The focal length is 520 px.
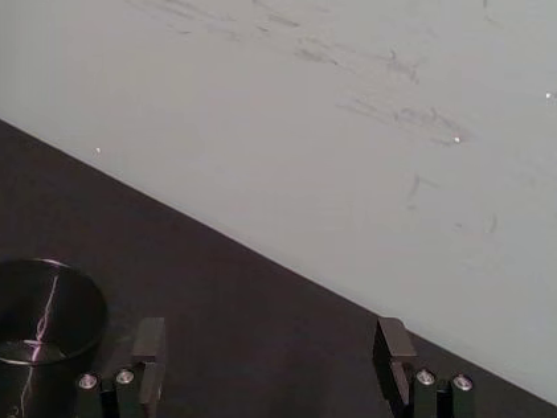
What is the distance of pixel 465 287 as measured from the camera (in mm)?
407

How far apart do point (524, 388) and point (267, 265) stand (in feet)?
0.733

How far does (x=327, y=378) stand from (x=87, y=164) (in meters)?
0.274

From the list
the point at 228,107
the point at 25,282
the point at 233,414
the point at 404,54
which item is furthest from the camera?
the point at 228,107

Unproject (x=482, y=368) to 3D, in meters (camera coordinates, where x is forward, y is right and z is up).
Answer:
(0.427, 0.161, -0.126)

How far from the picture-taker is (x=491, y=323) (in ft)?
1.354

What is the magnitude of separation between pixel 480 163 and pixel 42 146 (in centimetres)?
35.7

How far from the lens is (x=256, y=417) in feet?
0.975

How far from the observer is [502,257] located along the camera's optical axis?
39.0 centimetres

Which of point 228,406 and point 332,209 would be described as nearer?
point 228,406

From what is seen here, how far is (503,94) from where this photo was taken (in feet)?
1.135

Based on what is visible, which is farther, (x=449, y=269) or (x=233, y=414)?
(x=449, y=269)

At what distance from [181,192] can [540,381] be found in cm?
32.3

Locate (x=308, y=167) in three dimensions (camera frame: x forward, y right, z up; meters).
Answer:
(0.403, 0.023, 0.033)

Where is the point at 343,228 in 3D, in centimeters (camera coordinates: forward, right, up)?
(41.5, 5.1, -1.5)

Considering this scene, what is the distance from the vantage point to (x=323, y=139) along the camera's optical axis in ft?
1.284

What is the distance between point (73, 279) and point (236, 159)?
0.624 ft

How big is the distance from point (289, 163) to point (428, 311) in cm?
16.1

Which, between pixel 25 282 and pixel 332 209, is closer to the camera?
pixel 25 282

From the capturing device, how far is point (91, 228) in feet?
1.243

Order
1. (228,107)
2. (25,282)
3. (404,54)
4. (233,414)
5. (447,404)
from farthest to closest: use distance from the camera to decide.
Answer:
(228,107), (404,54), (233,414), (25,282), (447,404)

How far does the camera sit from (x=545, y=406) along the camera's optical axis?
0.407 meters

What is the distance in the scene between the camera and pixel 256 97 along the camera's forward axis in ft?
1.288
